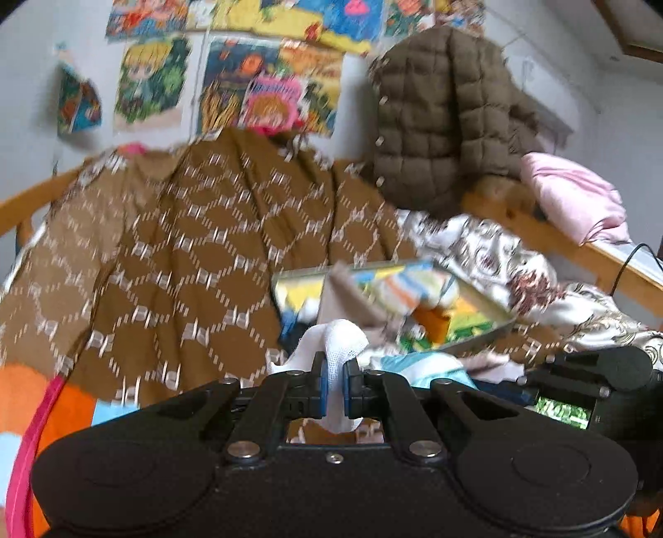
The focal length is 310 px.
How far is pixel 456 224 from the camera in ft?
2.567

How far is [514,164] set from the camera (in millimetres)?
695

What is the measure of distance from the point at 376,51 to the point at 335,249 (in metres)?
0.985

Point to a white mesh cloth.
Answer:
[338, 339]

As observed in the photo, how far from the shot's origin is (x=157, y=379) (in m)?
0.250

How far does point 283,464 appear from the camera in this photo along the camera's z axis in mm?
55

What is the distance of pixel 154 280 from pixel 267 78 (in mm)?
932

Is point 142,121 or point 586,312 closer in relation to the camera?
point 586,312

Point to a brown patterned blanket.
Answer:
(187, 248)

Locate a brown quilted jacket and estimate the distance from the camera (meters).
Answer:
(444, 116), 0.793 meters

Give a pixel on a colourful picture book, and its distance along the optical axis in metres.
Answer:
(468, 306), 0.552 metres

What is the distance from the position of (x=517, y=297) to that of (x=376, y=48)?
1.128 metres

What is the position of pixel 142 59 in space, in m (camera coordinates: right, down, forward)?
(-0.670, -0.782, 0.699)

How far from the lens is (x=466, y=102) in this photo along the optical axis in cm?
71.2

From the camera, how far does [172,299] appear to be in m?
0.352

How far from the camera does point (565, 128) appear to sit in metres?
1.509

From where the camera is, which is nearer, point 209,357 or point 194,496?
point 194,496

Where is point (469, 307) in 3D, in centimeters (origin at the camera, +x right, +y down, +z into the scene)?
(25.2, 4.2, 54.8)

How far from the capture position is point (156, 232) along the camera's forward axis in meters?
0.469

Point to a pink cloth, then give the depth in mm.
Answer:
(576, 195), 547 mm

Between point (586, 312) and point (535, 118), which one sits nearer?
point (586, 312)

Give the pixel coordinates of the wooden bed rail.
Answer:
(613, 261)

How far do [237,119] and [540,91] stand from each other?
163.3 centimetres
